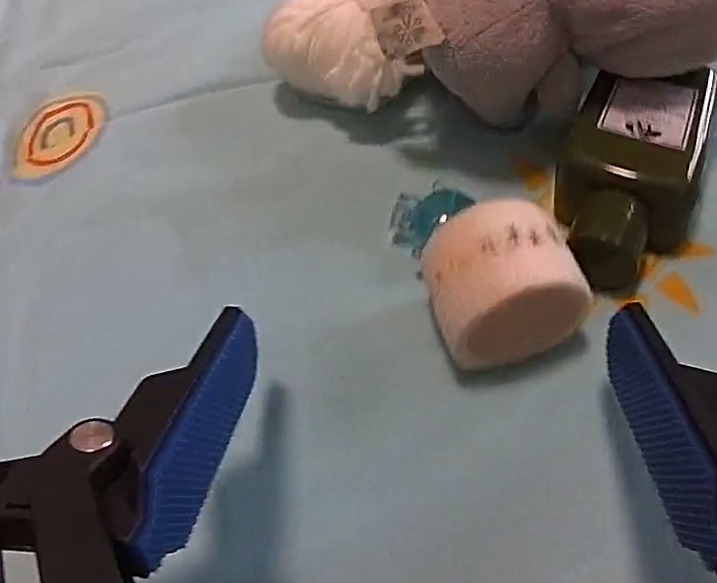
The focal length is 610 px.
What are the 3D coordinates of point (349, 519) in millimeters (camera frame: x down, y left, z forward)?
(50, 3, 126)

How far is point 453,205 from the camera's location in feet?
0.530

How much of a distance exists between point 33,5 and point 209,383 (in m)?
0.281

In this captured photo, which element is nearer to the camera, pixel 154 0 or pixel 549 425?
pixel 549 425

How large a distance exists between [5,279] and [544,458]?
16.0 cm

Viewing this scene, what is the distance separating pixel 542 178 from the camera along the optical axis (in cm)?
17.3

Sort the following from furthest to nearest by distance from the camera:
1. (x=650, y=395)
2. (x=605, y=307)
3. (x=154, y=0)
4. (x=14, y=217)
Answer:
(x=154, y=0)
(x=14, y=217)
(x=605, y=307)
(x=650, y=395)

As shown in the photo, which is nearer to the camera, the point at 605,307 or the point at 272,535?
the point at 272,535

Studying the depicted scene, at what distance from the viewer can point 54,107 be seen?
0.703ft

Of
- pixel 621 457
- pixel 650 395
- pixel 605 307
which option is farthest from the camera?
pixel 605 307

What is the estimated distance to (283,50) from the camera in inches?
7.16

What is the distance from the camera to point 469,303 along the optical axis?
124 millimetres

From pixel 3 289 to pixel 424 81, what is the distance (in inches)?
6.22

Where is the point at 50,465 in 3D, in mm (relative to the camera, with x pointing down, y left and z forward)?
(26, 42, 74)

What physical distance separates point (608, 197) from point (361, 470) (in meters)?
0.090

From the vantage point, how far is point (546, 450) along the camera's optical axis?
12.9 centimetres

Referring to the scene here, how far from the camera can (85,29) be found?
247mm

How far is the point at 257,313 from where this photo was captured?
0.156 meters

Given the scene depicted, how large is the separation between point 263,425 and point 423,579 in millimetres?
50

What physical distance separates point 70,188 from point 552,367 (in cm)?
15.9

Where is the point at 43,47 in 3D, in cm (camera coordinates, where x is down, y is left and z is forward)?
(-10.4, 15.2, 24.2)

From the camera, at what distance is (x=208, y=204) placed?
17.8 centimetres

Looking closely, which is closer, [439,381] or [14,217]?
[439,381]
